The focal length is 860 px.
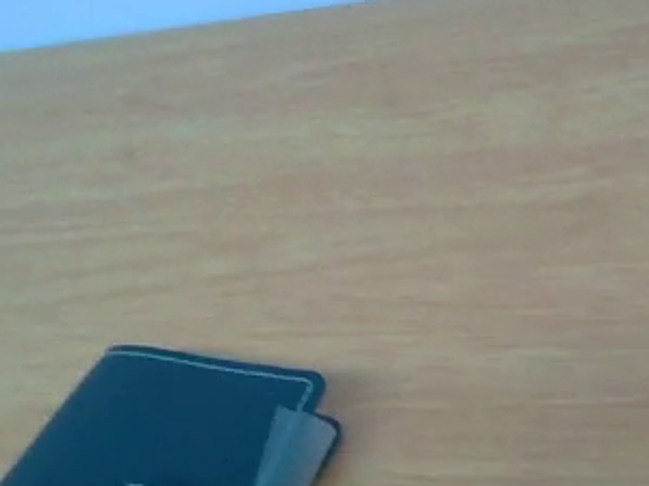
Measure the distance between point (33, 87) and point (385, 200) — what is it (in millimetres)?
227

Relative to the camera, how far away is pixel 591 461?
19.7 centimetres

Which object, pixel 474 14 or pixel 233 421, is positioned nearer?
pixel 233 421

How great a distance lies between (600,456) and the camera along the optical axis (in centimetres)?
19.7

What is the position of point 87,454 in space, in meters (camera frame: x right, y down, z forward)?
(-0.058, 0.052, 0.215)

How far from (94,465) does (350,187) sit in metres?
0.14

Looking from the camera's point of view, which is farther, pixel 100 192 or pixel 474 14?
pixel 474 14

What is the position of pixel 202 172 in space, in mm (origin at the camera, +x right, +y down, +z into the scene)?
(-46, -27, 348)

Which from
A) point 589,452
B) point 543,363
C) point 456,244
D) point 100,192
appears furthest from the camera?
point 100,192

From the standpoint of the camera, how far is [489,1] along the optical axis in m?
0.41

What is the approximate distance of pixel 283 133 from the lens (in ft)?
1.17

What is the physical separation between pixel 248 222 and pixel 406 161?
2.44 inches

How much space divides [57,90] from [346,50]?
0.473ft

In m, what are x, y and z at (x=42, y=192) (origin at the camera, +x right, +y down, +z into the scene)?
(-0.112, -0.020, 0.366)

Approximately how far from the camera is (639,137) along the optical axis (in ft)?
0.97

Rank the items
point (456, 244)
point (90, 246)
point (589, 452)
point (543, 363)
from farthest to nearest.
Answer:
point (90, 246)
point (456, 244)
point (543, 363)
point (589, 452)

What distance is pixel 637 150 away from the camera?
290 millimetres

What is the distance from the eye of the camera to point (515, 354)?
0.23 m

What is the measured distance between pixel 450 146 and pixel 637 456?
0.16 meters

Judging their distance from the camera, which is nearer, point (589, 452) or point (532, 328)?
point (589, 452)

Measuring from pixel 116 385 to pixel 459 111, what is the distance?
0.17 metres

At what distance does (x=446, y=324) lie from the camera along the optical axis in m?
0.25

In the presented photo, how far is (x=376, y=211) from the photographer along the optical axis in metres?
0.30
